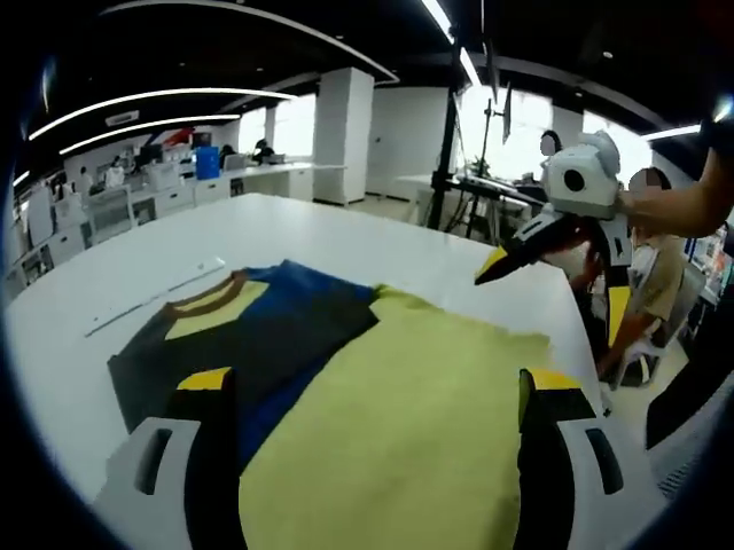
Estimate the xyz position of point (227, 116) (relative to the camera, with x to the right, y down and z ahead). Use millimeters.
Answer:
(-4275, -4347, 4913)

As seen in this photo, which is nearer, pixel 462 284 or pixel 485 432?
pixel 485 432

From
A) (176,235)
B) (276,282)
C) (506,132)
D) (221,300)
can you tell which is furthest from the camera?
(506,132)

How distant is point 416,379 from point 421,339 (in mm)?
56

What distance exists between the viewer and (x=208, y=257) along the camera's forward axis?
0.37 m

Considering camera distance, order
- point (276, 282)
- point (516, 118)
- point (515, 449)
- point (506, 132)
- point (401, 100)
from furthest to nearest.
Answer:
1. point (401, 100)
2. point (516, 118)
3. point (506, 132)
4. point (276, 282)
5. point (515, 449)

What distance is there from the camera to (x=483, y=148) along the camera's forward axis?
1.43 metres

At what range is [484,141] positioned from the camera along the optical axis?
140.2 centimetres

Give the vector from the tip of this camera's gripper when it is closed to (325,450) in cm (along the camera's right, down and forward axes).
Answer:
(-3.4, 7.5, 0.7)

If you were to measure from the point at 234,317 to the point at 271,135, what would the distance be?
254.35 inches

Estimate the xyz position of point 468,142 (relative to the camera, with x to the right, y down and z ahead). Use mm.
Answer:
(1722, -2412, 3971)

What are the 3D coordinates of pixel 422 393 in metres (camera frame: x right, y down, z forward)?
(0.038, 0.106, 0.186)

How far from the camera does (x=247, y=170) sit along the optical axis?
9.099ft

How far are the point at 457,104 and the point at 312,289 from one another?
2.393ft

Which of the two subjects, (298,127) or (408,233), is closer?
(408,233)

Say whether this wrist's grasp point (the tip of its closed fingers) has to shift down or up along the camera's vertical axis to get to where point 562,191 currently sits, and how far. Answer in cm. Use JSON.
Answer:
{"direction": "up", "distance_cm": 12.6}

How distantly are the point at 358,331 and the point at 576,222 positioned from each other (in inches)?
10.47

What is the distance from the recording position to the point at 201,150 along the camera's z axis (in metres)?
1.77

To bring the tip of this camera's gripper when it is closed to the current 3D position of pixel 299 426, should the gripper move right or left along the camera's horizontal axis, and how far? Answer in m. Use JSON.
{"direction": "left", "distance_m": 0.055}

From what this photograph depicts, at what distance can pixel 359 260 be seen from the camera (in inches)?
16.27

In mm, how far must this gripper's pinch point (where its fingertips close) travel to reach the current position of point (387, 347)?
114

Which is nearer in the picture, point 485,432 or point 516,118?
point 485,432

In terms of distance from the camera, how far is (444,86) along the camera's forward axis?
377.6cm

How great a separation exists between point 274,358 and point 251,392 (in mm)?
44

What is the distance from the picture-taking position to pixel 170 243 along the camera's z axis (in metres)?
0.42

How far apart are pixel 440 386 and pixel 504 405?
6.2 cm

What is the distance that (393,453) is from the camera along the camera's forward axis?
135 mm
